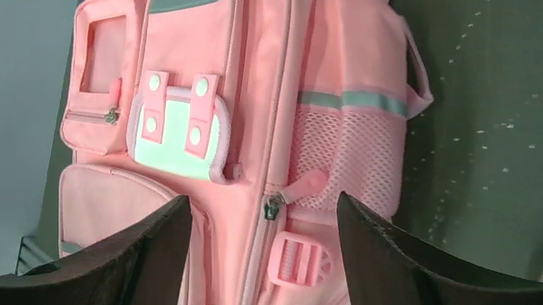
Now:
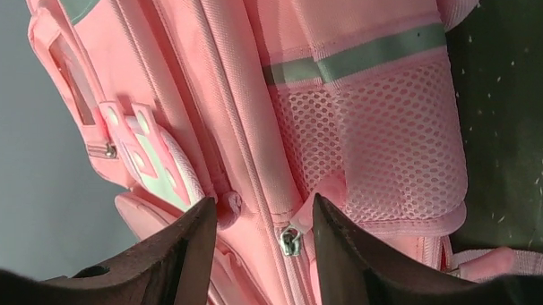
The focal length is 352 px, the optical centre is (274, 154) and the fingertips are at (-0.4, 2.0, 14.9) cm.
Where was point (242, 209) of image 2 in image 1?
[240, 178]
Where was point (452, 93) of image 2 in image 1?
[402, 147]
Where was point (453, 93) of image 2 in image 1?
[403, 148]
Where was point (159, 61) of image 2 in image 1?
[238, 54]
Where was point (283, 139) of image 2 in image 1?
[293, 138]
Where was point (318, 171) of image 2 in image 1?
[310, 166]
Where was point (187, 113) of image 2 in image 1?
[235, 96]
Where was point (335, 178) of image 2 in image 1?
[320, 173]
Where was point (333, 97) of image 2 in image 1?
[346, 115]
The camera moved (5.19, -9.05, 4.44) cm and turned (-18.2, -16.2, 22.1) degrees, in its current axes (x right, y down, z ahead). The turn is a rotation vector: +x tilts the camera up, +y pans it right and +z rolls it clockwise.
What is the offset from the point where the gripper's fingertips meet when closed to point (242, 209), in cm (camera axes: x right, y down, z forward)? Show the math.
Same point in image 1: (240, 178)
Lens distortion: small
Without the rotation = (240, 178) rotated by (18.2, 16.2, -22.1) degrees = (329, 58)
Disparity in y = 58 - 209 = -151 px
Pixels from centre = 58 - 154 = -96 px
Depth = (focal length * move down - pixels from centre * move ahead) / disparity = (352 * (-9.05) - (-96) * 4.44) / (-151) = (-3185.6 - (-426.24)) / (-151) = -2759.36 / (-151) = 18.3 cm
Right of the camera = (x - centre x) * depth / focal length = (242 - 274) * 18.3 / 352 = -1.7 cm
Down from the camera = (y - centre y) * depth / focal length = (209 - 154) * 18.3 / 352 = 2.9 cm
Offset = (right, down, depth) - fingertips = (-1.7, 2.9, 18.3) - (-0.4, 2.0, 14.9) = (-1.3, 0.9, 3.4) cm
Between the fingers? no
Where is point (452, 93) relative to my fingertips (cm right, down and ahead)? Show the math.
Same point in image 1: (402, 147)
Lens distortion: small
Without the rotation = (402, 147) rotated by (18.2, 16.2, -22.1) degrees = (508, -64)
Disparity in y = -64 - 93 = -157 px
Pixels from centre = -64 - 154 = -218 px
Depth = (focal length * move down - pixels from centre * move ahead) / disparity = (352 * (-9.05) - (-218) * 4.44) / (-157) = (-3185.6 - (-967.92)) / (-157) = -2217.68 / (-157) = 14.1 cm
Right of the camera = (x - centre x) * depth / focal length = (452 - 274) * 14.1 / 352 = 7.1 cm
Down from the camera = (y - centre y) * depth / focal length = (93 - 154) * 14.1 / 352 = -2.4 cm
Offset = (right, down, depth) - fingertips = (7.1, -2.4, 14.1) - (-0.4, 2.0, 14.9) = (7.5, -4.4, -0.8) cm
Between the fingers? no
